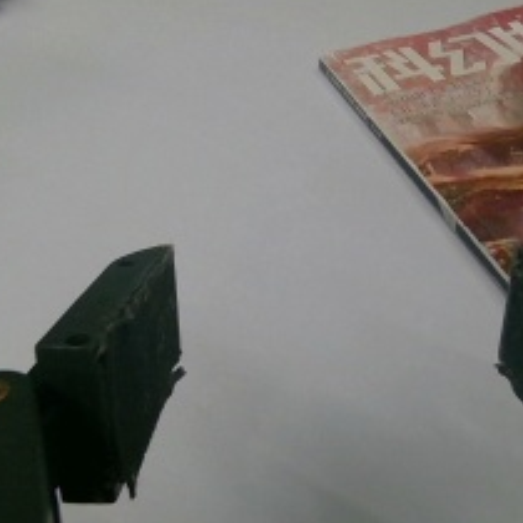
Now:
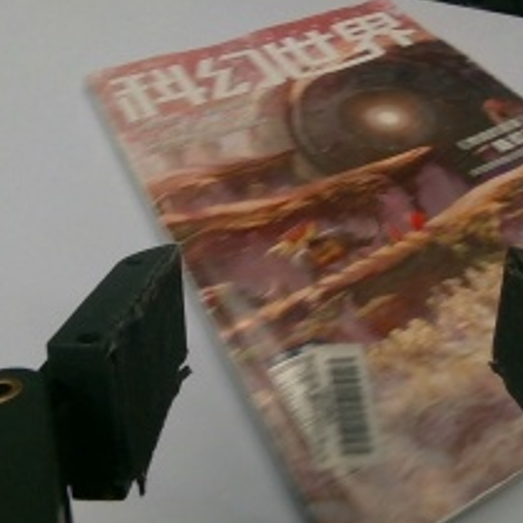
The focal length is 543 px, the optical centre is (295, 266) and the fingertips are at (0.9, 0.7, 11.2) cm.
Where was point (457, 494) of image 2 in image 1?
out of view
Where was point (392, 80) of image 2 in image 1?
out of view
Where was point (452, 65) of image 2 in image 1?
out of view
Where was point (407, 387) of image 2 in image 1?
out of view
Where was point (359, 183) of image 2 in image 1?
out of view
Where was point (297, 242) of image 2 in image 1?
out of view
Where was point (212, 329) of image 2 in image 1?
[499, 282]
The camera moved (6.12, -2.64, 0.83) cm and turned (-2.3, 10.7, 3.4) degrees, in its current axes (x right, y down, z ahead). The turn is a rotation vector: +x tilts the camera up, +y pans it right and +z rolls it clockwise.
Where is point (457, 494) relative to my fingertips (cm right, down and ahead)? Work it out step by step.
Match in image 1: out of view, so can't triangulate
Depth by eye: about 14.3 cm
Right of the camera = (x - centre x) * depth / focal length = (457 - 295) * 14.3 / 543 = 4.3 cm
Down from the camera = (y - centre y) * depth / focal length = (494 - 266) * 14.3 / 543 = 6.0 cm
Offset = (right, down, depth) - fingertips = (4.3, 6.0, 14.3) - (0.9, 0.7, 11.2) = (3.4, 5.3, 3.1) cm
Is that point where the fingertips would close? no
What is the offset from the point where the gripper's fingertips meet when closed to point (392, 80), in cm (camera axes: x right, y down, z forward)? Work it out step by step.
Match in image 1: out of view, so can't triangulate
Depth by eye: about 27.6 cm
Right of the camera = (x - centre x) * depth / focal length = (392 - 295) * 27.6 / 543 = 4.9 cm
Down from the camera = (y - centre y) * depth / focal length = (80 - 266) * 27.6 / 543 = -9.5 cm
Offset = (right, down, depth) - fingertips = (4.9, -9.5, 27.6) - (0.9, 0.7, 11.2) = (4.0, -10.2, 16.4) cm
Is that point where the fingertips would close? no
